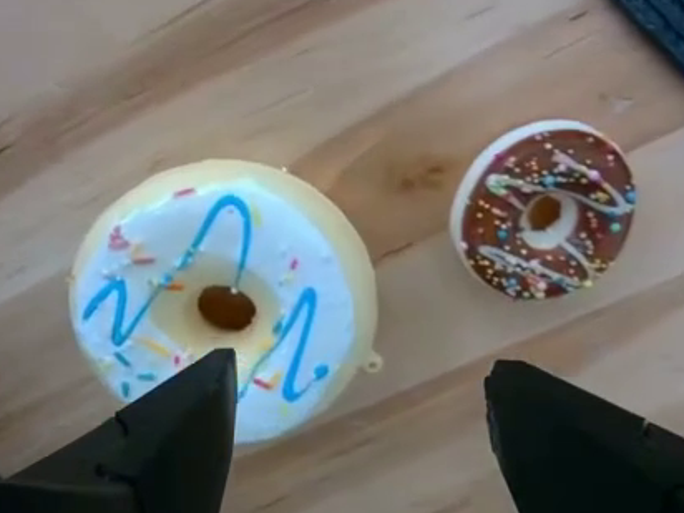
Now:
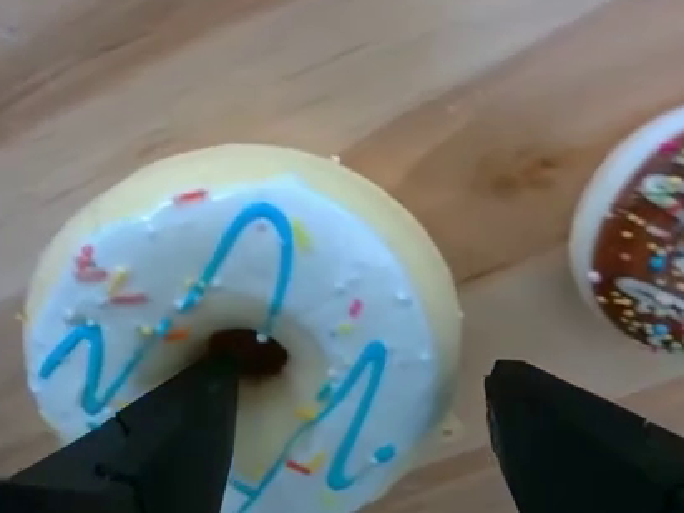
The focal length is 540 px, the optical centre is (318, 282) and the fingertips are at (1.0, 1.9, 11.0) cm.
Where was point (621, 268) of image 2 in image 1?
[480, 238]
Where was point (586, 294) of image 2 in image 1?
[464, 260]
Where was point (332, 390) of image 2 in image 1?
[282, 325]
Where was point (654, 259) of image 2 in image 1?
[500, 232]
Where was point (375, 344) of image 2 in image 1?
[309, 289]
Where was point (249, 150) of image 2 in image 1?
[224, 163]
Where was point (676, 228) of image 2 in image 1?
[512, 210]
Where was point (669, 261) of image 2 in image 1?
[513, 234]
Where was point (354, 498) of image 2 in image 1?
[302, 408]
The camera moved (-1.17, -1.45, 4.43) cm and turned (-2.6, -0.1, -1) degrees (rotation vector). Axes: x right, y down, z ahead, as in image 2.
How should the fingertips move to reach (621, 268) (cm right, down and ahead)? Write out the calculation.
Match in image 1: (480, 238)
Lens distortion: small
Without the rotation = (480, 238) rotated by (2.6, 0.1, 1) degrees = (483, 216)
Parallax in x = 483 - 621 = -138 px
Pixels from centre = 483 - 318 = 165 px
Depth = (focal length * move right - pixels from centre * move ahead) / parallax = (540 * (-1.17) - 165 * 4.43) / (-138) = (-631.8 - 730.95) / (-138) = -1362.75 / (-138) = 9.9 cm
Right of the camera = (x - centre x) * depth / focal length = (621 - 318) * 9.9 / 540 = 5.6 cm
Down from the camera = (y - centre y) * depth / focal length = (268 - 282) * 9.9 / 540 = -0.3 cm
Offset = (right, down, depth) - fingertips = (5.6, -0.3, 9.9) - (1.0, 1.9, 11.0) = (4.6, -2.2, -1.1) cm
Between the fingers? no
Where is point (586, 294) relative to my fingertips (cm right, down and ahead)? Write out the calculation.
Match in image 1: (464, 260)
Lens distortion: small
Without the rotation = (464, 260) rotated by (2.6, 0.1, 1) degrees = (466, 238)
Parallax in x = 466 - 586 = -120 px
Pixels from centre = 466 - 318 = 148 px
Depth = (focal length * move right - pixels from centre * move ahead) / parallax = (540 * (-1.17) - 148 * 4.43) / (-120) = (-631.8 - 655.64) / (-120) = -1287.44 / (-120) = 10.7 cm
Right of the camera = (x - centre x) * depth / focal length = (586 - 318) * 10.7 / 540 = 5.3 cm
Down from the camera = (y - centre y) * depth / focal length = (294 - 282) * 10.7 / 540 = 0.2 cm
Offset = (right, down, depth) - fingertips = (5.3, 0.2, 10.7) - (1.0, 1.9, 11.0) = (4.3, -1.7, -0.3) cm
Between the fingers? maybe
